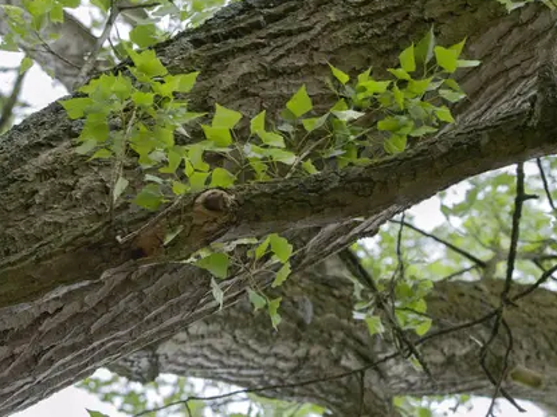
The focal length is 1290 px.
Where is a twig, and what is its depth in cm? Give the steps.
Position in the image: (446, 244)
Edges: (391, 219), (486, 264)
Apparent size = √((486 - 391)² + (264 - 219)²) = 105 px
Actual size ≈ 26.0 cm
Depth = focal length × actual size / apparent size = 1290 × 26.0 / 105 = 319.4 cm
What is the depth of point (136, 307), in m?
2.080
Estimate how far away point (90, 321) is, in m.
2.052
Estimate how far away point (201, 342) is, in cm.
305.7
